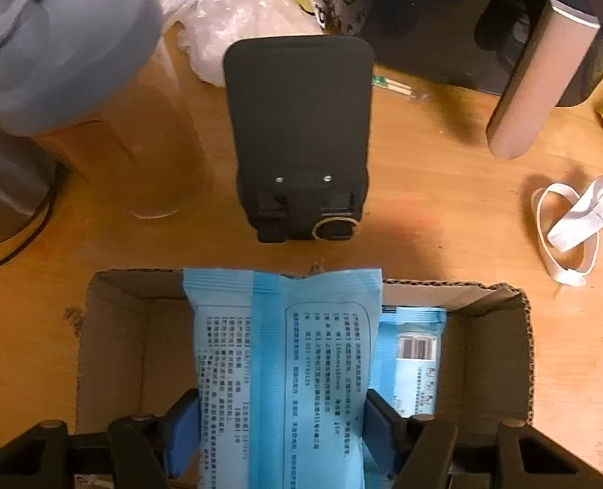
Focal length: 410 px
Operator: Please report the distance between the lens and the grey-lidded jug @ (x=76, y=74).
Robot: 120mm.
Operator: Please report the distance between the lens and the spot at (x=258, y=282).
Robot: 129mm.
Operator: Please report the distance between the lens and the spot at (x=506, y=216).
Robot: 284mm.
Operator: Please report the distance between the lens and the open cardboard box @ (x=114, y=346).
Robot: 212mm.
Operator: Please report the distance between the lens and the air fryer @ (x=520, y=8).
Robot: 204mm.
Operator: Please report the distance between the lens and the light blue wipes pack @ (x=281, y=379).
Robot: 121mm.
